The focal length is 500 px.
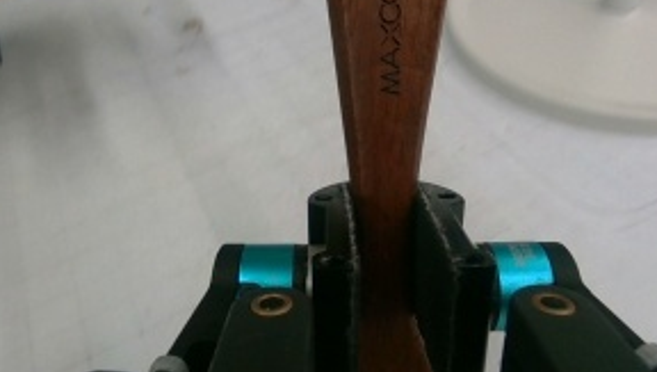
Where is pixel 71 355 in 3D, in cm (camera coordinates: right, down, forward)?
(-11.1, 7.3, 21.1)

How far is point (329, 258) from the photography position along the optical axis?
0.075 meters

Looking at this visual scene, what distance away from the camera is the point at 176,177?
274mm

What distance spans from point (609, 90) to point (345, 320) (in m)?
0.247

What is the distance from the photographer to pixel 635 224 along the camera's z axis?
8.60 inches

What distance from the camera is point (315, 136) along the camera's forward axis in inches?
11.07

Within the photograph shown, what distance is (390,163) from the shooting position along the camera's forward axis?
0.087 meters

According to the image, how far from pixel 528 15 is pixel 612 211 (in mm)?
150

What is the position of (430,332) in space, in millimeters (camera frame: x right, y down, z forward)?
(17, 25, 84)

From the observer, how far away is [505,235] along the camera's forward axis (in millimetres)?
223

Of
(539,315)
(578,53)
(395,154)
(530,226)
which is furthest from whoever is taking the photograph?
(578,53)

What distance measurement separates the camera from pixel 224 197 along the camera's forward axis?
0.852ft

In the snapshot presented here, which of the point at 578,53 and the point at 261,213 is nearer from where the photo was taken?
the point at 261,213

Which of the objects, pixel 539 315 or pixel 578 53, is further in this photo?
pixel 578 53

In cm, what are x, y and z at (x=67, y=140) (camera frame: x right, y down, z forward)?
(-16.1, -2.8, 30.7)

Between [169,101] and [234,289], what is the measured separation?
26.5 cm

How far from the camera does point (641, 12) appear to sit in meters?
0.301

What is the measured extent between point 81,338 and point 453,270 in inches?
7.86

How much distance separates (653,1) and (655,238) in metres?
0.176

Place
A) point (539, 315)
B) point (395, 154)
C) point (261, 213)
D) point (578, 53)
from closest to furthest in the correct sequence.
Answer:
point (539, 315) → point (395, 154) → point (261, 213) → point (578, 53)

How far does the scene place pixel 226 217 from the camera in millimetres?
250

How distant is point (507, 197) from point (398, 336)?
0.523 feet

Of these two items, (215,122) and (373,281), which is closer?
(373,281)
